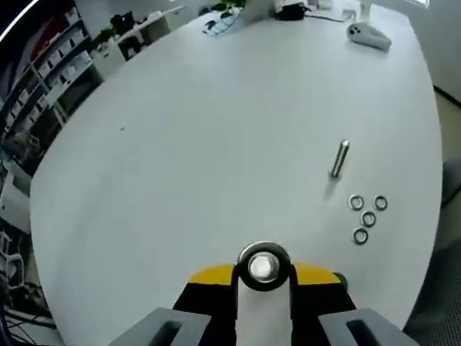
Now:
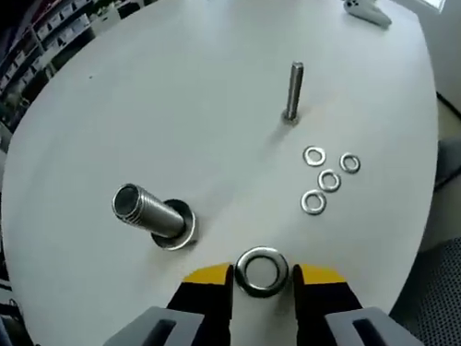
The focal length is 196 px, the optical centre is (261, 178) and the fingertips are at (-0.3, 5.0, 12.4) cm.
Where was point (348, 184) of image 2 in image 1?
[380, 219]
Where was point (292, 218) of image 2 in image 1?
[347, 249]
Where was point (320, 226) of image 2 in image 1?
[365, 252]
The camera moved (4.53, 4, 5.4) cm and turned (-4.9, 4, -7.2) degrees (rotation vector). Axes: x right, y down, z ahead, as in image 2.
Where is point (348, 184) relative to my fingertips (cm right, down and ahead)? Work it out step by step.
Same point in image 1: (380, 219)
Lens distortion: too large to triangulate
Depth: about 14.7 cm
Right of the camera: about 7.0 cm
Down from the camera: about 0.5 cm
Offset = (right, down, depth) - fingertips = (7.0, 0.5, 14.7) - (-0.3, 5.0, 12.4) = (7.3, -4.5, 2.3) cm
Would the fingertips close on that exact spot? no
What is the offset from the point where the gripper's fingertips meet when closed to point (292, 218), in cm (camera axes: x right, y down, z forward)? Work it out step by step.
Same point in image 1: (347, 249)
Lens distortion: too large to triangulate
Depth: about 13.7 cm
Right of the camera = (x - centre x) * depth / focal length = (292 - 261) * 13.7 / 196 = 2.2 cm
Down from the camera = (y - centre y) * depth / focal length = (218 - 178) * 13.7 / 196 = 2.8 cm
Offset = (right, down, depth) - fingertips = (2.2, 2.8, 13.7) - (-0.3, 5.0, 12.4) = (2.5, -2.2, 1.3) cm
Would the fingertips close on that exact spot? no
